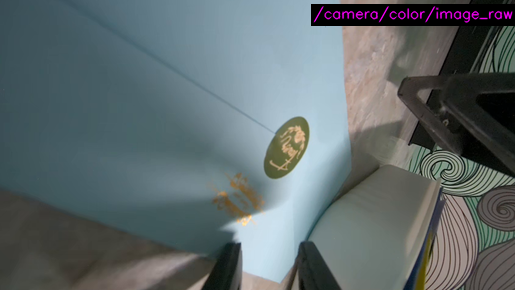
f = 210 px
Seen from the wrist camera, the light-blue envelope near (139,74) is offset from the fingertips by 2.9 cm to the left.
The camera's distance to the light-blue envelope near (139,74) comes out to 4.6 cm.
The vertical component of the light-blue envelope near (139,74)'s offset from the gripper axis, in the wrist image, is 7.8 cm up.
